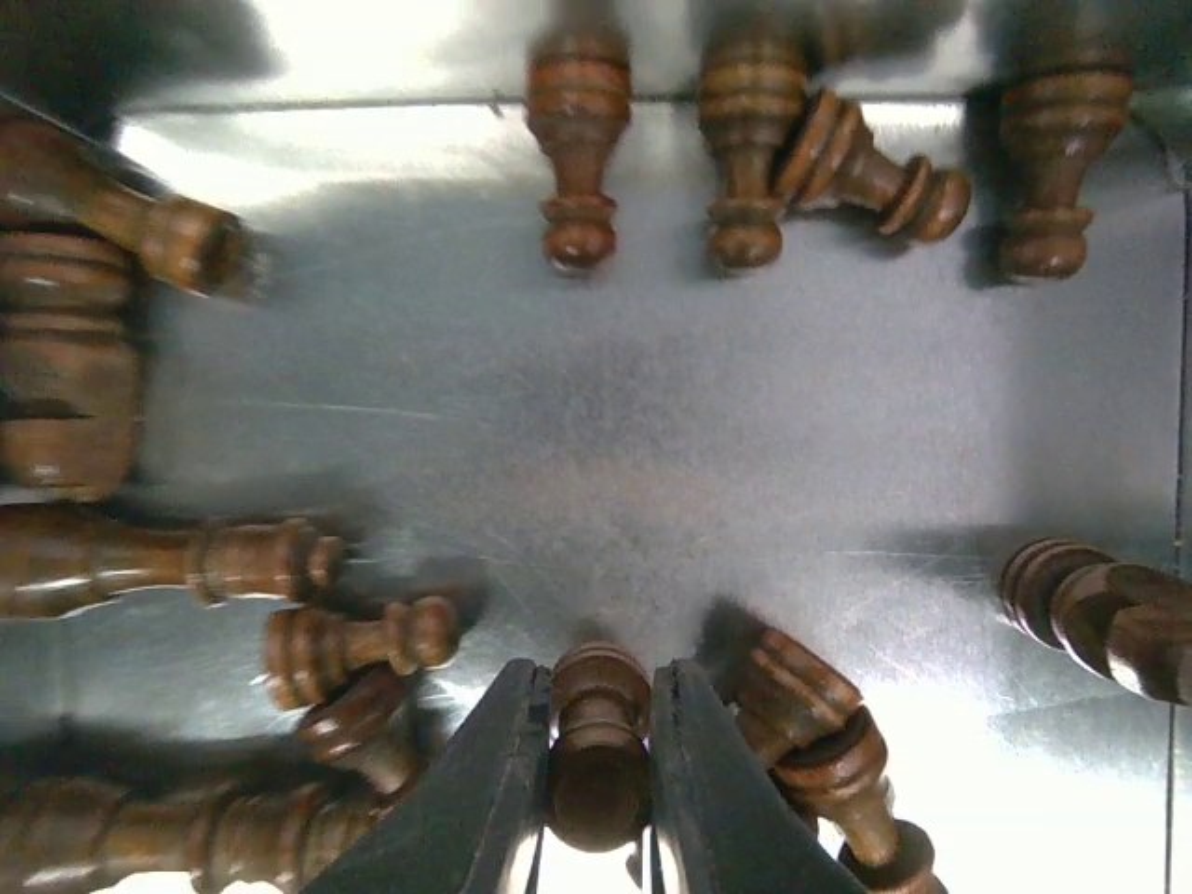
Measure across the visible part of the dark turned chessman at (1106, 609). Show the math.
Real size ≈ 1.5 cm
Opposite edges: (1086, 667), (1123, 563)
Apparent size = sqrt((1123 - 1086)^2 + (667 - 563)^2) = 110 px
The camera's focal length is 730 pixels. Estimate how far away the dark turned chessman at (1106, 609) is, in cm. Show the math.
Distance = focal length * real size / apparent size = 730 * 1.5 / 110 = 10.0 cm
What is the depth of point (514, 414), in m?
0.118
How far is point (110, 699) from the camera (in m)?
0.120
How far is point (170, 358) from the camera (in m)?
0.118
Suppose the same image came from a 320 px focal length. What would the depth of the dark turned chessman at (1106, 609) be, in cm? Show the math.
Distance = focal length * real size / apparent size = 320 * 1.5 / 110 = 4.4 cm
